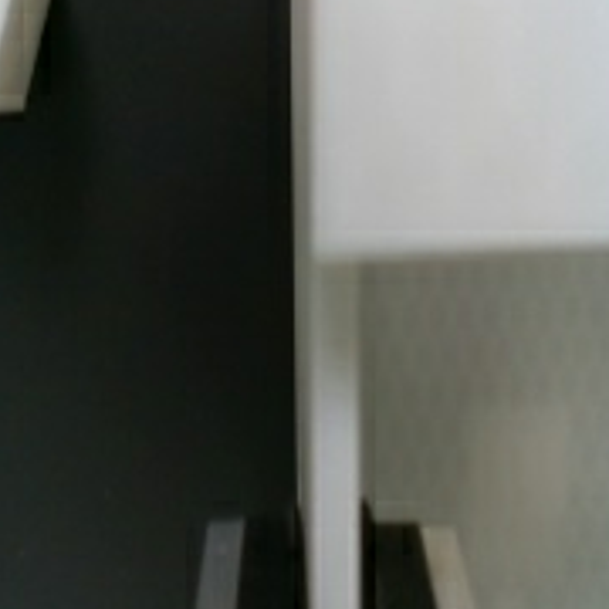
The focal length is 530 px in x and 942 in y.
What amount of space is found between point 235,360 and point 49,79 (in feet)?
0.183

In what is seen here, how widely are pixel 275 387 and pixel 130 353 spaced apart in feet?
0.119

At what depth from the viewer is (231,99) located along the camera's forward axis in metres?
0.128

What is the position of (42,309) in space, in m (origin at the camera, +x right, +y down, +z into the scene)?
(-0.060, 0.001, 0.122)

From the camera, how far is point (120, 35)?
0.394 ft

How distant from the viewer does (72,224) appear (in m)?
0.122

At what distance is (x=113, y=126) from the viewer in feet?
0.400

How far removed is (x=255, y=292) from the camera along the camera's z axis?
5.30 inches

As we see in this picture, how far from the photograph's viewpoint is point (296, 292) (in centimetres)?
13.7

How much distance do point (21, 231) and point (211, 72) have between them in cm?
4.7

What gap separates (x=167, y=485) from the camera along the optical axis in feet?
0.440

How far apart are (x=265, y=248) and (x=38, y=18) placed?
0.189 feet

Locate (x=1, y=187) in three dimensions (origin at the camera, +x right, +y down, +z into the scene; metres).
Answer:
(-0.067, -0.014, 0.117)

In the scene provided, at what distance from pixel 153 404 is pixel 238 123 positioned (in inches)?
1.73

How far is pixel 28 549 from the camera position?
0.417 ft

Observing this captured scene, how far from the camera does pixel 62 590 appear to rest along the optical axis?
0.130 m

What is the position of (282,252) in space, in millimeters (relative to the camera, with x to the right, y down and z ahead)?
(-6, -8, 135)

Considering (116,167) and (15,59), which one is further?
(116,167)

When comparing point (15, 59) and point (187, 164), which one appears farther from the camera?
point (187, 164)

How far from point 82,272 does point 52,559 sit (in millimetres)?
40
